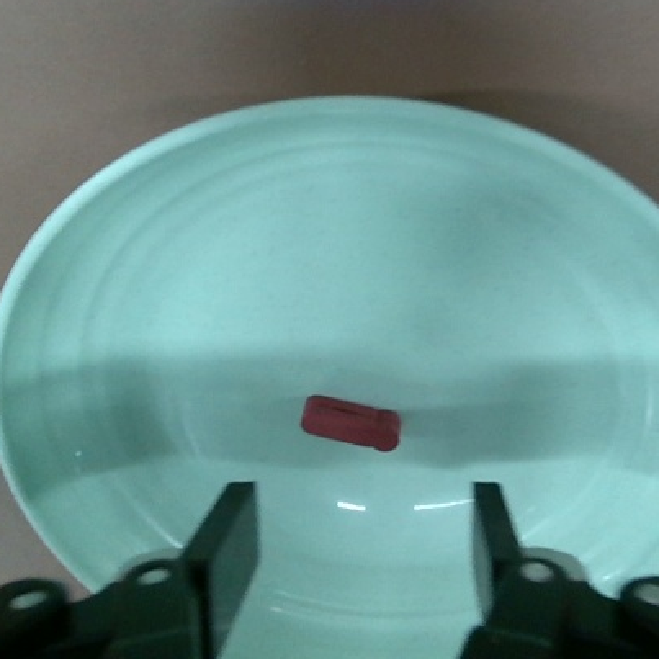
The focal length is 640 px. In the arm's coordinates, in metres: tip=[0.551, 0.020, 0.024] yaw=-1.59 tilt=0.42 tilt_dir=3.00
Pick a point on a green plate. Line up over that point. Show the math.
Green plate: pixel (120, 234)
Where the gripper would land: (371, 444)
Offset right in the picture ≈ -0.055 m
Offset up in the picture ≈ 0.072 m
Picture right, in the arm's axes = (cos(yaw), sin(yaw)) = (cos(-1.59), sin(-1.59)) = (-0.019, -1.000)
Picture up, in the arm's axes = (-sin(yaw), cos(yaw)) = (1.000, -0.019)
Move = offset right × picture right + offset up × picture up = -0.055 × (-0.019, -1.000) + 0.072 × (1.000, -0.019) = (0.073, 0.054) m
Target = tip + move = (0.551, 0.020) + (0.073, 0.054) = (0.624, 0.074) m
Distance to move = √(0.073² + 0.054²) = 0.091 m
Lined up before the move (within 0.02 m)? 0.091 ≥ 0.02, so no
